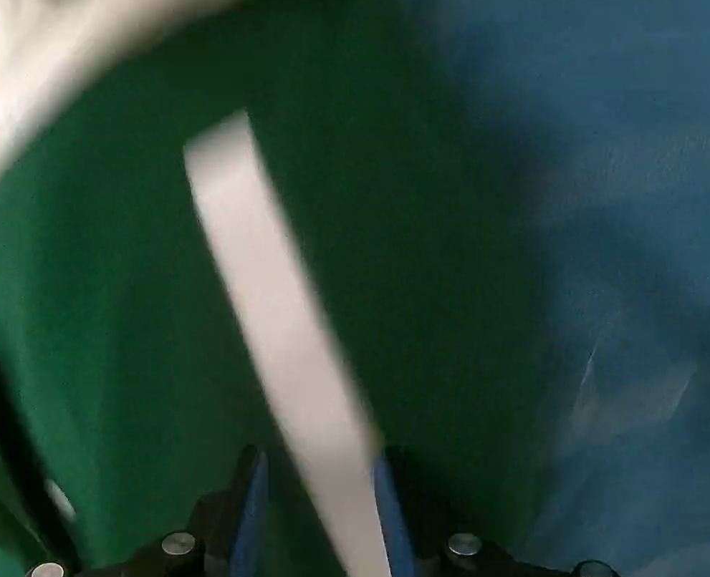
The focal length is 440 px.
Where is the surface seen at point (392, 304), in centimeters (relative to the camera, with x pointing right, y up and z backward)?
(0.8, -0.3, -9.3)

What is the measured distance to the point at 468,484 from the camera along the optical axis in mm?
95

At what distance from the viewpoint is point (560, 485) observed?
0.090 metres

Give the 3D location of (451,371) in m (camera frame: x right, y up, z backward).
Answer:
(0.021, -0.018, -0.093)

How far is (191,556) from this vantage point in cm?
6.5

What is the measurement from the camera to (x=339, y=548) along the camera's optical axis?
106mm

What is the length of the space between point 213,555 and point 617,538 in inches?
3.89

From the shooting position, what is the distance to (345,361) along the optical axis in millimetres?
98

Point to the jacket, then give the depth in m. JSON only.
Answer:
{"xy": [123, 305], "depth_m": 0.110}

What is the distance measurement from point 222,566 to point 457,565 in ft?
0.140

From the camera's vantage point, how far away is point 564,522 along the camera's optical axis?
0.090 m

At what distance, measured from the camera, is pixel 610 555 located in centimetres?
8.7

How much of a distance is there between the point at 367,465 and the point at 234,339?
0.045 metres

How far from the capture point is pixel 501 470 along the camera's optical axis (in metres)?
0.093

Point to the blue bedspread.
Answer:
(682, 219)

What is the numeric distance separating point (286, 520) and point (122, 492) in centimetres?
6.5
